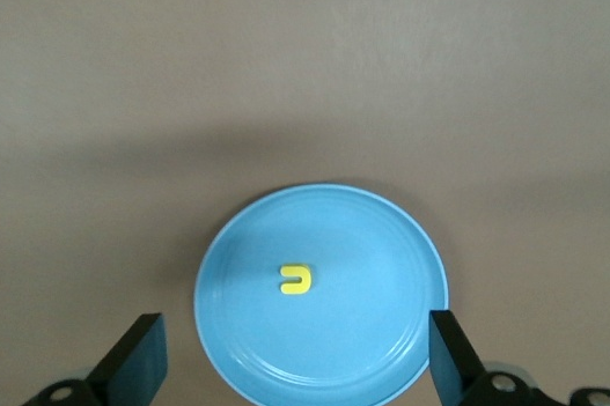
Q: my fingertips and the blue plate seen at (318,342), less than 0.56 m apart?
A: Yes.
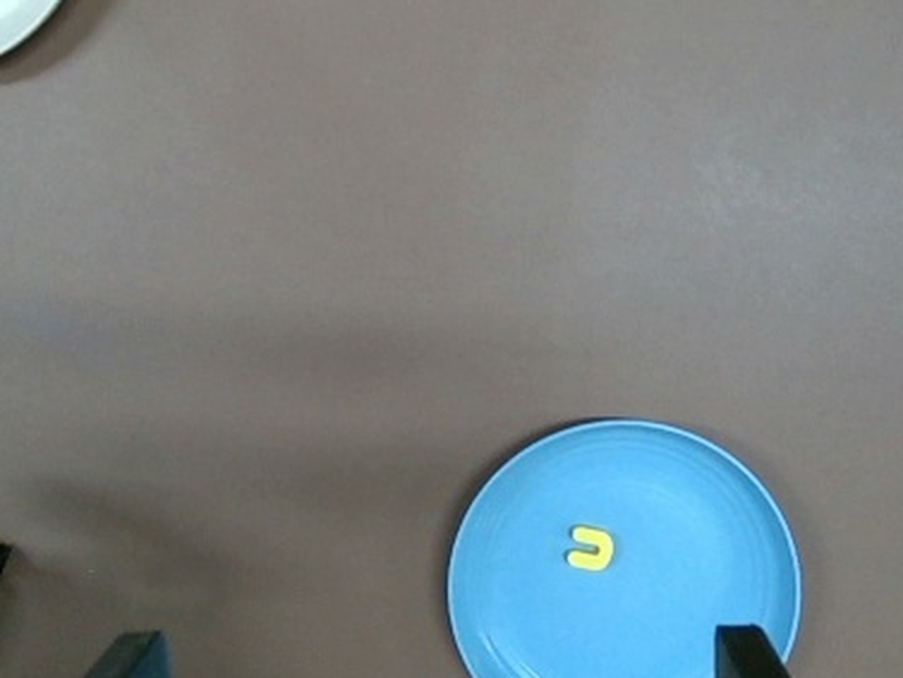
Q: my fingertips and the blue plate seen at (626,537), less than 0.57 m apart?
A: Yes.
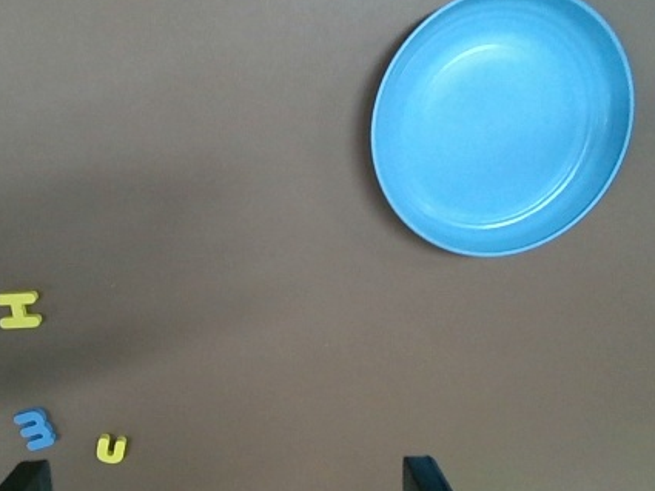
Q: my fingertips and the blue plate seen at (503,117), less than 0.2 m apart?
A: No.
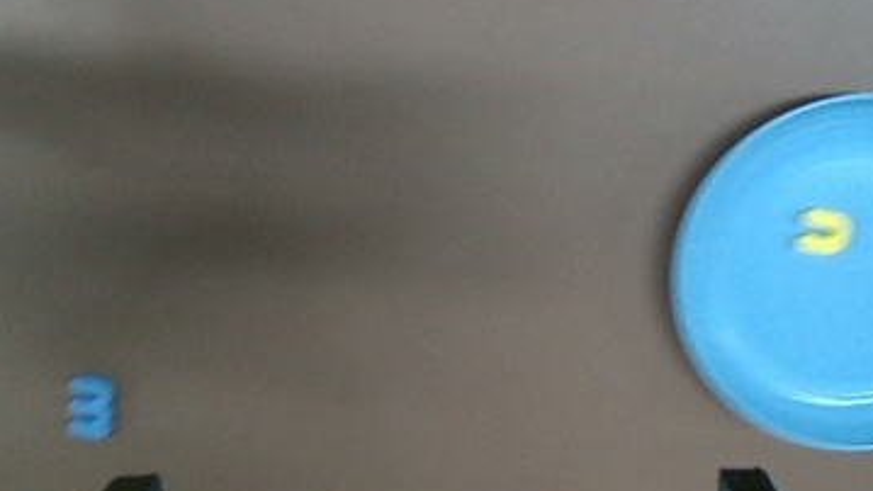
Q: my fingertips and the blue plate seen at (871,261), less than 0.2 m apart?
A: No.
